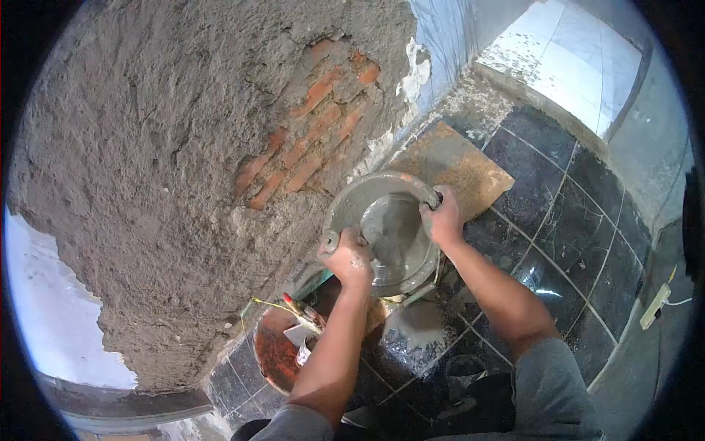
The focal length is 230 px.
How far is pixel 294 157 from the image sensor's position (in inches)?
21.03

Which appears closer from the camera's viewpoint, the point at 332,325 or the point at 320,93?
the point at 332,325

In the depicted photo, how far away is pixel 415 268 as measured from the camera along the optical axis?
18.15 inches

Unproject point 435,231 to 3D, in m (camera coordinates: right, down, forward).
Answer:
(0.158, 0.017, 0.423)

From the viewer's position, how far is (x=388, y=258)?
48.6cm

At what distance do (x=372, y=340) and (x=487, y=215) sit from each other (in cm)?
50.9

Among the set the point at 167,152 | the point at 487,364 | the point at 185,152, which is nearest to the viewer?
the point at 167,152

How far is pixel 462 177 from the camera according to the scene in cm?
65.1

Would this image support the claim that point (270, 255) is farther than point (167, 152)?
Yes

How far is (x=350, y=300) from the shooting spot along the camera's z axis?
1.154 feet

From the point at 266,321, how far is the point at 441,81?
1.001m

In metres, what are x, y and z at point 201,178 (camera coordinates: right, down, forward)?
(-0.303, -0.088, 0.370)

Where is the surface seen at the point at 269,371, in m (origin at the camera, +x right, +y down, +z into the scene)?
(-0.247, 0.433, 0.524)

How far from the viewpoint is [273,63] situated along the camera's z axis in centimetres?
32.6

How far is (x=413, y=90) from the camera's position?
2.022 feet

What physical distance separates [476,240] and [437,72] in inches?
22.84

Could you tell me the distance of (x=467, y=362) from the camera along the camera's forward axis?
48.8 centimetres

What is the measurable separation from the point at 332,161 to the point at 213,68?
1.391 ft

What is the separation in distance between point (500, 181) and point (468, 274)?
0.393 metres

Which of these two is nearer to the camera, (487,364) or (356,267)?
(356,267)

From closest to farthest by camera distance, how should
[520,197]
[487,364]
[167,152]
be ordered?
[167,152]
[487,364]
[520,197]

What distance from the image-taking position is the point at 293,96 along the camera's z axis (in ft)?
1.368

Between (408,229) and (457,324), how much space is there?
314 mm
